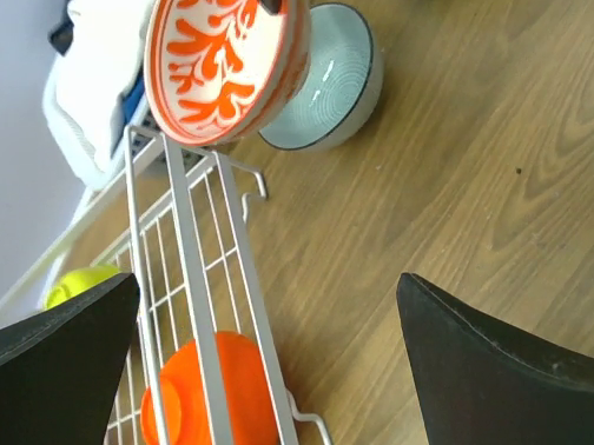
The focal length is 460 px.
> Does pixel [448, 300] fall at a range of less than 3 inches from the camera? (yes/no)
No.
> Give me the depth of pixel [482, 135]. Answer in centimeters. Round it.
30 centimeters.
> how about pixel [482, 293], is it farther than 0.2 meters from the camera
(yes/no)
Yes.
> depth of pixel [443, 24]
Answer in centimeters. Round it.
34 centimeters.
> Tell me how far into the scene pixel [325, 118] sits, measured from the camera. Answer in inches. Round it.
14 inches.
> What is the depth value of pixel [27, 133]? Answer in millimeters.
604 millimeters.
